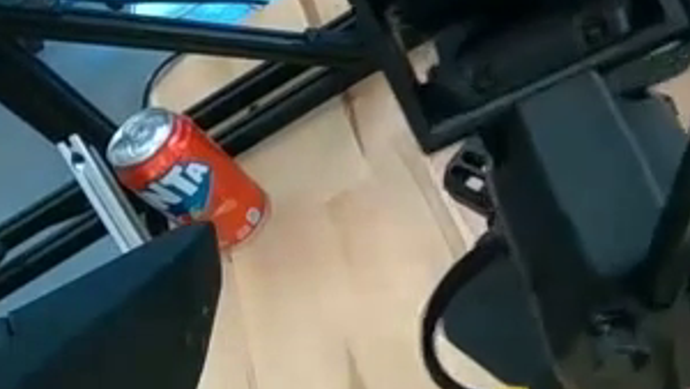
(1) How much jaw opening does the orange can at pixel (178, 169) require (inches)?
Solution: 2.5 inches
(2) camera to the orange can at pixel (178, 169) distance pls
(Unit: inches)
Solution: 21.2 inches
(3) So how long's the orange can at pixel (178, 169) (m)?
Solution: 0.130 meters
